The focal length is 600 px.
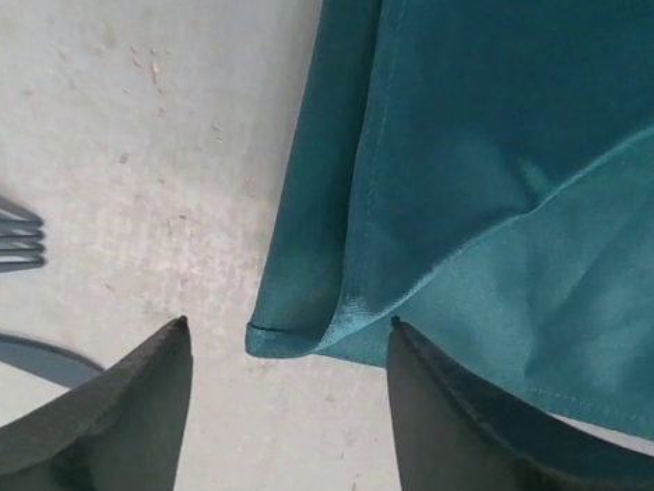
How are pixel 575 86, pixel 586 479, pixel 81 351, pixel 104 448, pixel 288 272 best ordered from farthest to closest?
pixel 81 351 > pixel 288 272 > pixel 575 86 > pixel 104 448 > pixel 586 479

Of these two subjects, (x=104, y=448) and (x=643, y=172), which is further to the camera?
(x=643, y=172)

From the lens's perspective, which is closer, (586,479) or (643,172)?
(586,479)

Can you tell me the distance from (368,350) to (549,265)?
6.3 cm

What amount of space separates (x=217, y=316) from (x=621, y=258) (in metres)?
0.128

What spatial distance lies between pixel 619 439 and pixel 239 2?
0.185 metres

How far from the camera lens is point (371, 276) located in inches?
7.37

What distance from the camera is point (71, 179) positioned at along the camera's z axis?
0.193 m

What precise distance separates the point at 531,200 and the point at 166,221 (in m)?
0.112

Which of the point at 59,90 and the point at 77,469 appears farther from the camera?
the point at 59,90

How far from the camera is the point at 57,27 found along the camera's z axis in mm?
177

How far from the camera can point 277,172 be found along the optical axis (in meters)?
0.186

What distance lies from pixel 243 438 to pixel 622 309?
13.7 centimetres

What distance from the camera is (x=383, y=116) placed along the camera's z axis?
0.173m

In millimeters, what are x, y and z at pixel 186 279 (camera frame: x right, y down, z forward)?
(-48, 11, 202)

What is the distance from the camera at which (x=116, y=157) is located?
18.9 cm

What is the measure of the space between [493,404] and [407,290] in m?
0.094

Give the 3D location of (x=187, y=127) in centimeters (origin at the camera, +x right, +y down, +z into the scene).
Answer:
(-4.3, -3.6, 18.4)

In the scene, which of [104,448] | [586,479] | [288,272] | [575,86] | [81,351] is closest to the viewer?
[586,479]

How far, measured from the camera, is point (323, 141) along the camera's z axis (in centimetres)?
17.9

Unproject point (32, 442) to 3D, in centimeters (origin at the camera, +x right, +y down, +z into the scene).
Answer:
(-3.8, 2.6, 7.5)

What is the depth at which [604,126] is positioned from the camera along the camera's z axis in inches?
6.50

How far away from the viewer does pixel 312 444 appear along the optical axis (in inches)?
8.69
